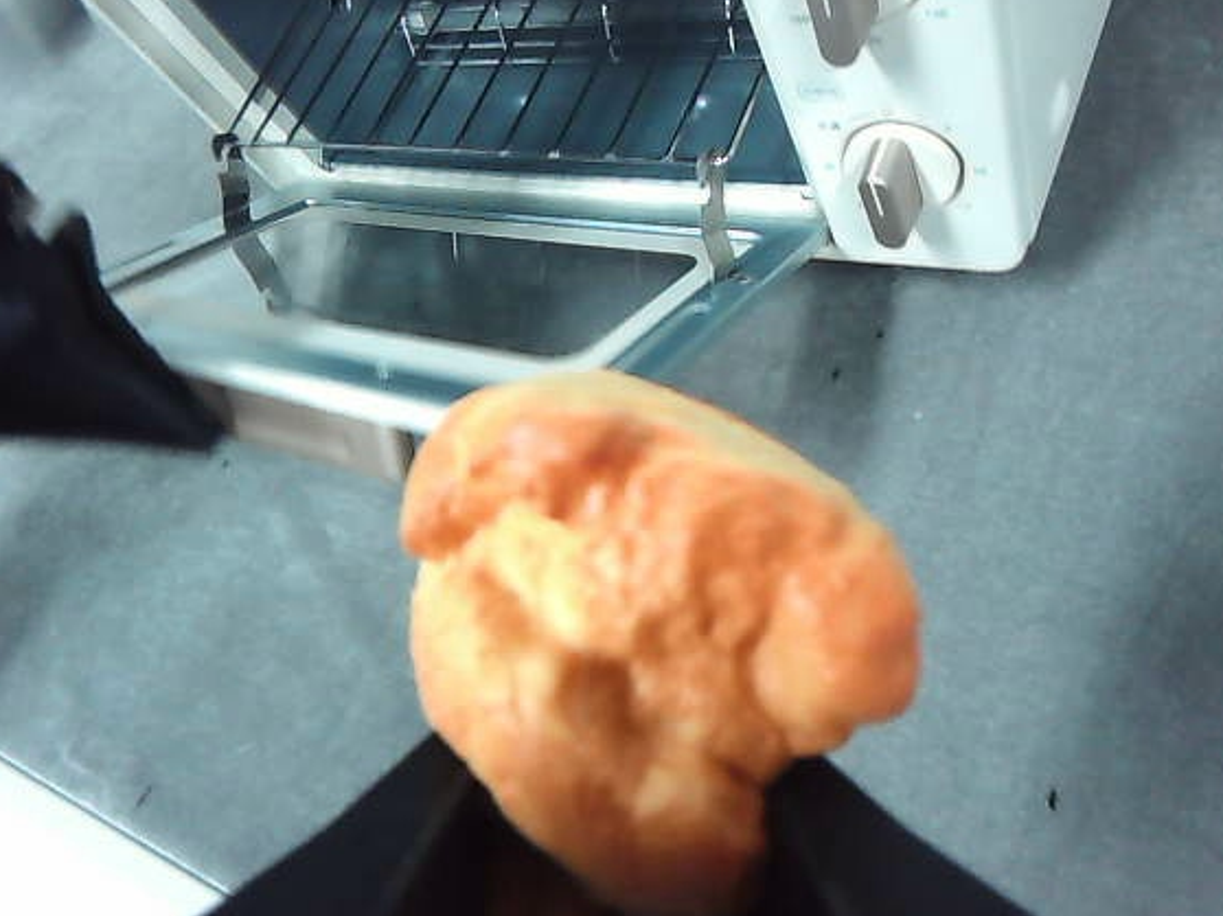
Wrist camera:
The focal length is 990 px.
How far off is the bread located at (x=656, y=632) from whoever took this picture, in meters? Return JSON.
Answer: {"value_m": 0.086}
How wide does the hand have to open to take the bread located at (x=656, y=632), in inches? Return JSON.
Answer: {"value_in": 1.8}
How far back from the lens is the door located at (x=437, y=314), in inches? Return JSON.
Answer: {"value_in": 18.8}
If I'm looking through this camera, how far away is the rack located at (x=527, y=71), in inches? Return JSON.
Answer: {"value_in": 19.5}
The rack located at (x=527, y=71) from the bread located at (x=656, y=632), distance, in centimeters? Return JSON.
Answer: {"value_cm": 46.5}
